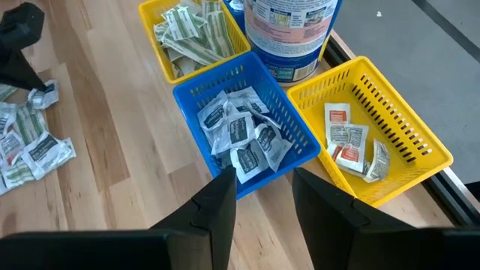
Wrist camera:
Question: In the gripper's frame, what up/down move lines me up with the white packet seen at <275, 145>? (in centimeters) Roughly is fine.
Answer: The up/down move of the end effector in its own frame that lines it up with the white packet seen at <275, 145> is 6 centimeters down.

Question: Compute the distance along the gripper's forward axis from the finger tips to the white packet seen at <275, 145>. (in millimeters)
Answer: Along the gripper's pointing direction, the white packet seen at <275, 145> lies ahead of the fingertips by 175 millimeters.

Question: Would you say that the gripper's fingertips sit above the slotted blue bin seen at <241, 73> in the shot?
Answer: No.

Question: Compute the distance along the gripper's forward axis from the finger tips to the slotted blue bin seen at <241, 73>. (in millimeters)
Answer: Along the gripper's pointing direction, the slotted blue bin seen at <241, 73> lies ahead of the fingertips by 233 millimeters.

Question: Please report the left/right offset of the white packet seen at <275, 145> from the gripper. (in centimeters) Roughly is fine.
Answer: The TCP must translate sideways to align with the white packet seen at <275, 145>, by 3 centimeters to the right.

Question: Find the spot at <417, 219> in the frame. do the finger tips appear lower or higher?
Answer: The finger tips are higher in the frame.

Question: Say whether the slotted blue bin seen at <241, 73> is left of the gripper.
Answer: Yes.

